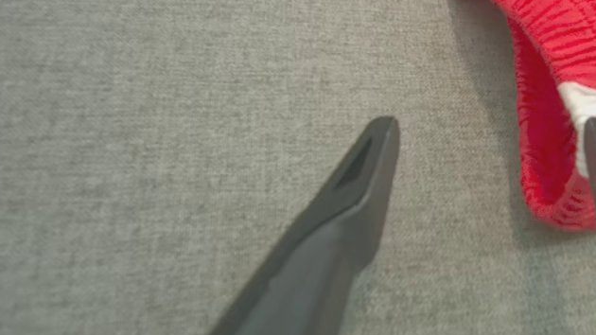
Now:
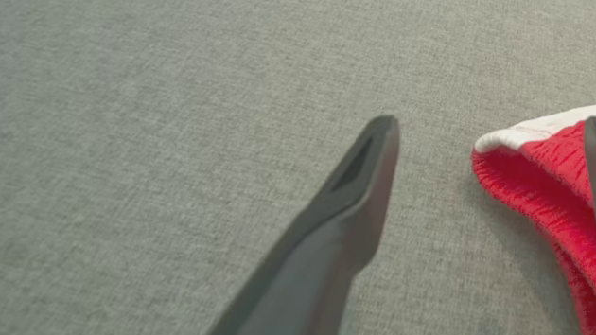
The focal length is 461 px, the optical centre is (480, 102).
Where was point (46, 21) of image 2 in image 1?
out of view
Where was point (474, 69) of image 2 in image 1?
out of view
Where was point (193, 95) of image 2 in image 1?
out of view
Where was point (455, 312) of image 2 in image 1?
[127, 272]
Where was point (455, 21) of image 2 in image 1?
out of view
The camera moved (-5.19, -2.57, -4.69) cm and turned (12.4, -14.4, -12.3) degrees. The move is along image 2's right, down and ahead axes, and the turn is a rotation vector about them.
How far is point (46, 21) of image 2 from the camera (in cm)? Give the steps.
Same point in image 1: out of view, so can't triangulate
Depth by eye ≈ 21.1 cm
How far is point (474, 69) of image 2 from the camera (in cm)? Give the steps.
Same point in image 1: out of view, so can't triangulate
Depth by eye ≈ 24.3 cm
